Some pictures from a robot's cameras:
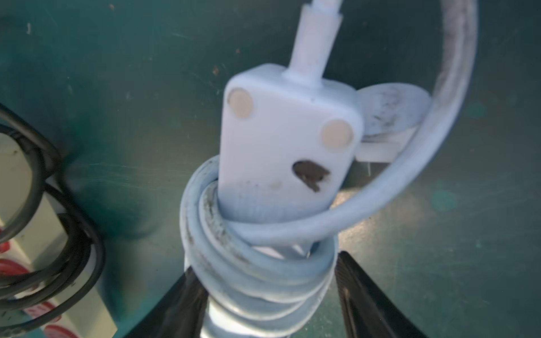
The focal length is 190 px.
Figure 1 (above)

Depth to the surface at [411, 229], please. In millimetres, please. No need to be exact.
117 millimeters
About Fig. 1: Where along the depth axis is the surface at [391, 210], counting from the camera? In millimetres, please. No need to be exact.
116 millimeters
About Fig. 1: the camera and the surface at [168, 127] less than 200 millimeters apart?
yes
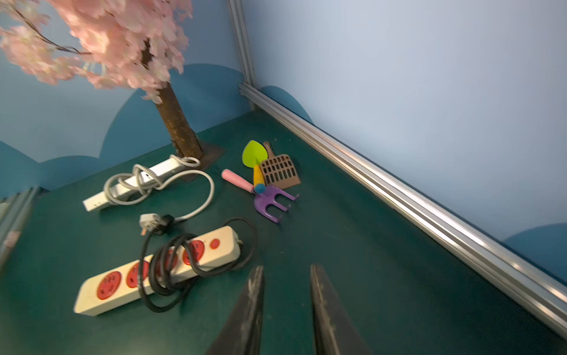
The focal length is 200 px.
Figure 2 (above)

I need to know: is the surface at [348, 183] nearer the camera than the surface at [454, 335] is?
no
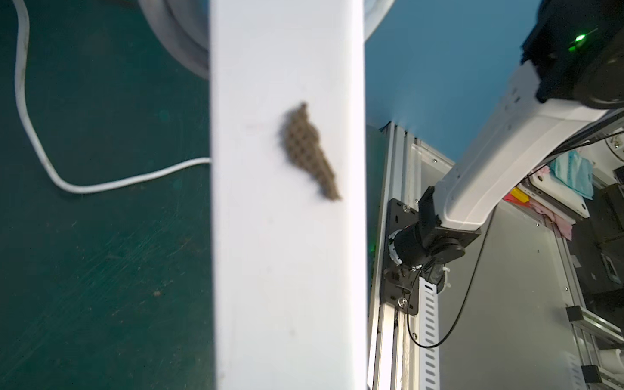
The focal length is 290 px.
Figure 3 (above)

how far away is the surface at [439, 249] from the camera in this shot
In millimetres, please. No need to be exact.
429 millimeters
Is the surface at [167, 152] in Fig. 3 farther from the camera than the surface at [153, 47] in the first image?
yes
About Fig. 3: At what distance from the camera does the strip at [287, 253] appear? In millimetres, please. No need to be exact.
55 millimeters
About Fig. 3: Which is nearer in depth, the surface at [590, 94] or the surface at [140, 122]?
the surface at [590, 94]
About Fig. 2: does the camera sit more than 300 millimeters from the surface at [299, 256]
yes
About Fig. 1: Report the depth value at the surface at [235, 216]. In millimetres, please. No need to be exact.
77 millimeters
